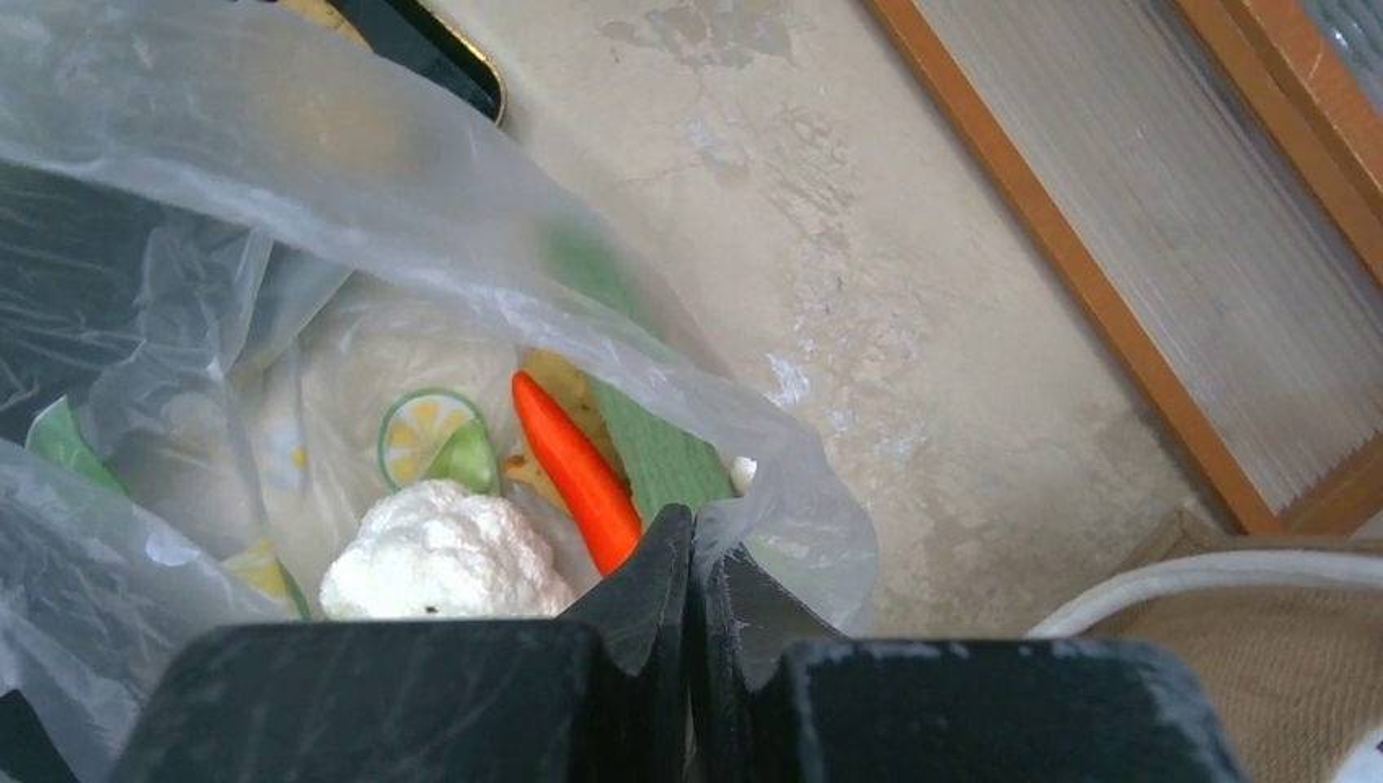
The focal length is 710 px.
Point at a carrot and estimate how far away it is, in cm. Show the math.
Location: (587, 485)
Opposite edges: (551, 480), (598, 453)
Size in pixels = √((598 - 551)² + (480 - 453)²) = 54 px
Actual size ≈ 2.7 cm
Depth = focal length × actual size / size in pixels = 710 × 2.7 / 54 = 35.5 cm
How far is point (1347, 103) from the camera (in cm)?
28.7
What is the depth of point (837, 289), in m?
0.428
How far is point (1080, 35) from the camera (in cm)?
44.8
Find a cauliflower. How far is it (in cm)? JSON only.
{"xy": [449, 558], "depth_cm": 31.9}
